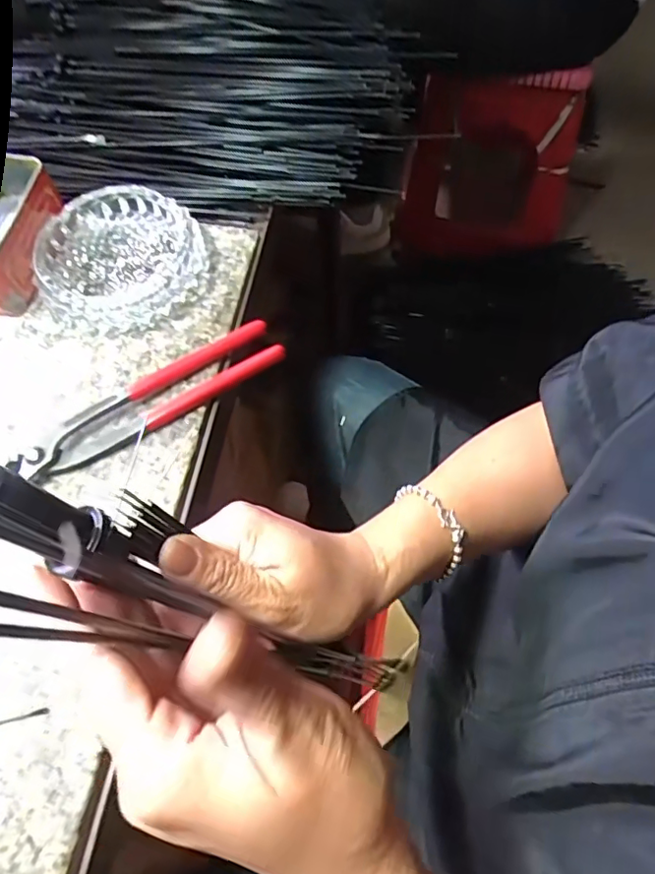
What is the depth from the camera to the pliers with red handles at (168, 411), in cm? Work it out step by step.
Edge pixels: (5, 466), (267, 325)
True span parallel to the image plane ≈ 20.4 cm
Apparent span = sqrt((267 - 5)^2 + (466 - 325)^2) = 298 px
Focal length ≈ 550 px
Depth = focal length * true span / apparent span = 550 * 20.4 / 298 = 37.7 cm
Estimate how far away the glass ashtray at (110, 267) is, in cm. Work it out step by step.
Edge pixels: (33, 257), (208, 257)
True span parallel to the image plane ≈ 13.3 cm
Apparent span = 208 - 33 = 175 px
Depth = focal length * true span / apparent span = 550 * 13.3 / 175 = 41.8 cm
